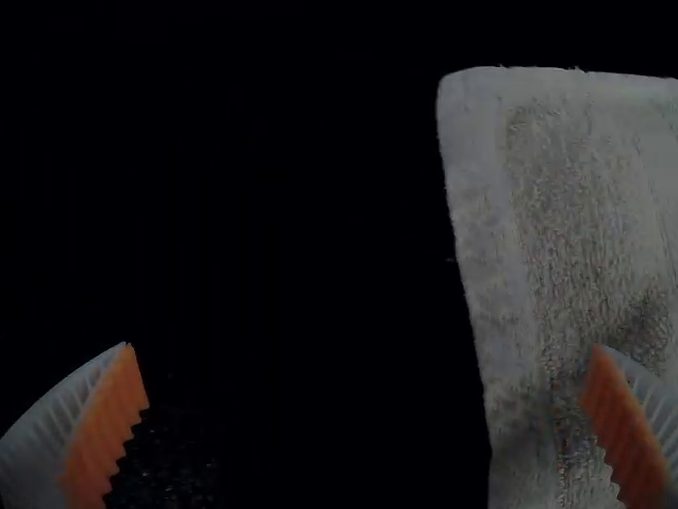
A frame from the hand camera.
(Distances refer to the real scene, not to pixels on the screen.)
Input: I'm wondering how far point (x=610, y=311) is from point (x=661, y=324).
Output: 1.9cm
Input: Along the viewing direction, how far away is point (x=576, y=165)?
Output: 17.2cm
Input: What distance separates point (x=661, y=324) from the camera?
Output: 15.6cm
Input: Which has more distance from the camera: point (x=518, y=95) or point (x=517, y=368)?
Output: point (x=518, y=95)
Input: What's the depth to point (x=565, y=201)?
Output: 16.9cm
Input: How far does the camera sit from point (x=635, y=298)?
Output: 15.9cm
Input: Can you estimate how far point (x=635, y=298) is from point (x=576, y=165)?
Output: 4.6cm
